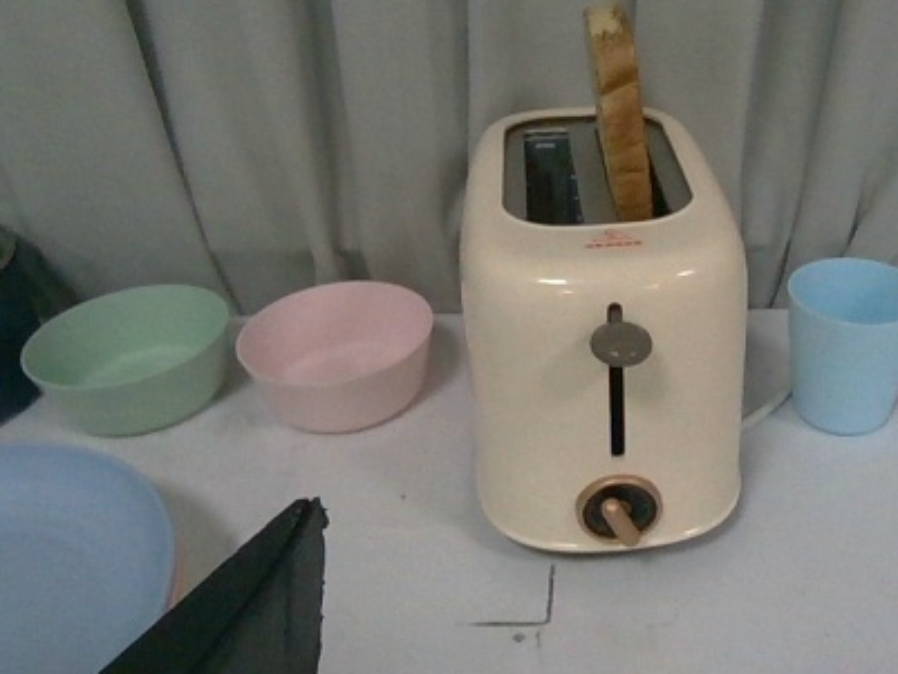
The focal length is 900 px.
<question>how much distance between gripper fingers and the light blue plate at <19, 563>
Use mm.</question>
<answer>around 447 mm</answer>
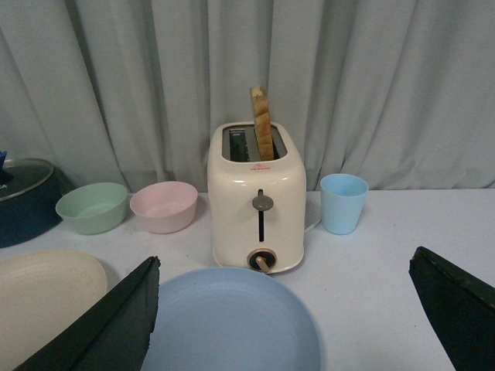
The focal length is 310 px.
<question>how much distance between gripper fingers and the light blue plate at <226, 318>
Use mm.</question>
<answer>around 307 mm</answer>
